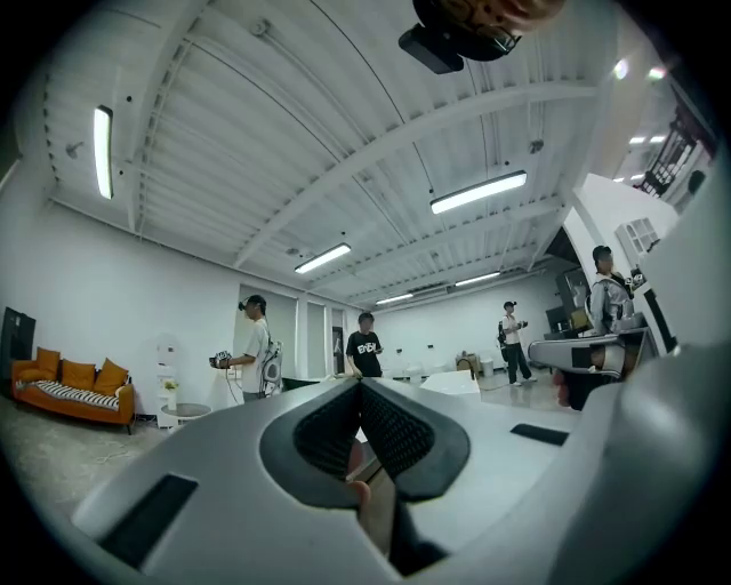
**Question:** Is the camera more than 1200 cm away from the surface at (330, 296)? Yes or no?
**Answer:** No.

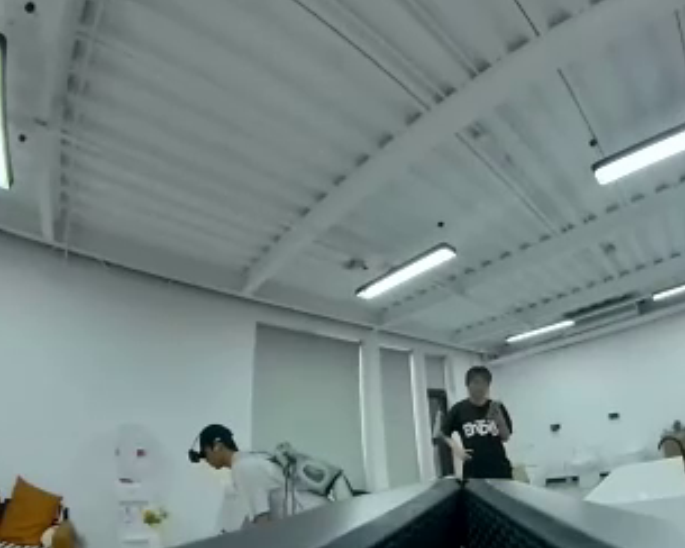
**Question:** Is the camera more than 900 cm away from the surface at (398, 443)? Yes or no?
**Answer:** No.

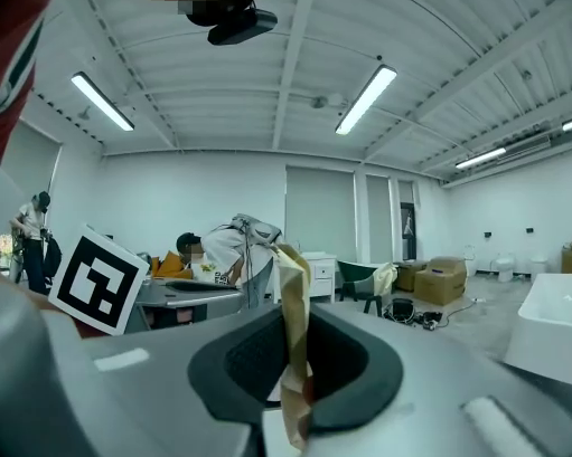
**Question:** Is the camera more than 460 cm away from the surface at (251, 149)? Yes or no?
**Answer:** No.

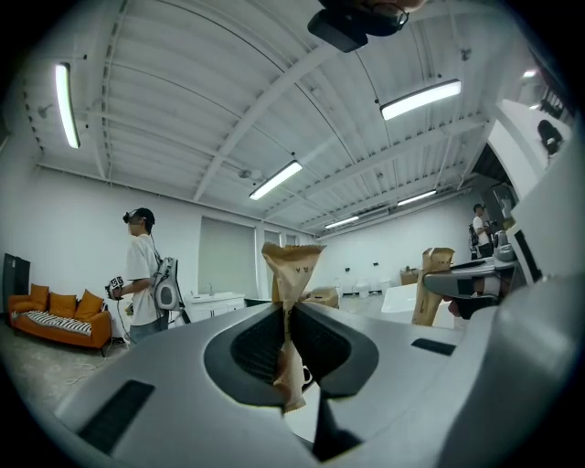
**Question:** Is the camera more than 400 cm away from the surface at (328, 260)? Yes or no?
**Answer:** Yes.

